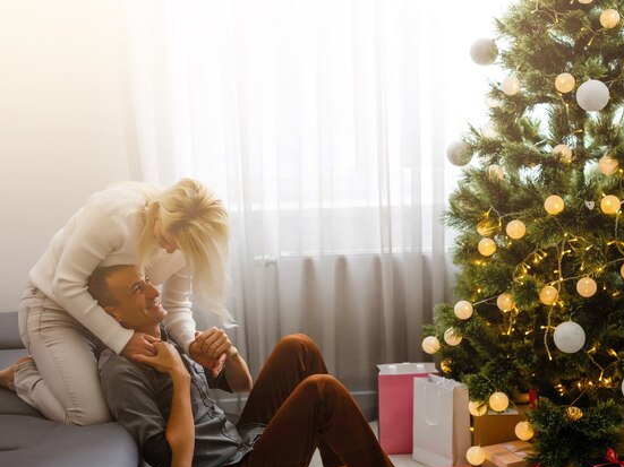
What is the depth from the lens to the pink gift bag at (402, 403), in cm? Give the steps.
Edge pixels: (406, 362), (406, 454)
Actual span across the view ≈ 32.5 cm
Apparent span = 454 − 362 = 92 px
Focal length ≈ 770 px
Depth = focal length × actual span / apparent span = 770 × 32.5 / 92 = 272.0 cm
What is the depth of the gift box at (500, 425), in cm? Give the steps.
Edge pixels: (471, 420), (529, 407)
Actual span across the view ≈ 18.9 cm
Apparent span = √((529 − 471)² + (420 − 407)²) = 59 px
Depth = focal length × actual span / apparent span = 770 × 18.9 / 59 = 246.7 cm
